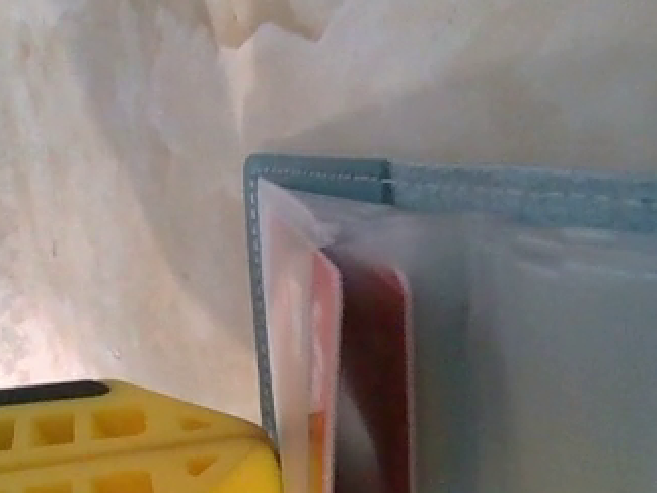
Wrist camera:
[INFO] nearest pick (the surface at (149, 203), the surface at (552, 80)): The surface at (552, 80).
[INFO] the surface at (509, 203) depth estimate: 10.3 centimetres.
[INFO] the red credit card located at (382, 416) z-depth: 11.2 centimetres.
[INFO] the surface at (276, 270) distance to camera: 14.2 centimetres.
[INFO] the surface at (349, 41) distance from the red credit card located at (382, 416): 5.8 centimetres.
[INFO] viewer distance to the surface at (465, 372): 10.7 centimetres.
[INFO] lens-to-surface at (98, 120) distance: 22.2 centimetres.
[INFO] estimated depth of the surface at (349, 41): 12.7 centimetres.
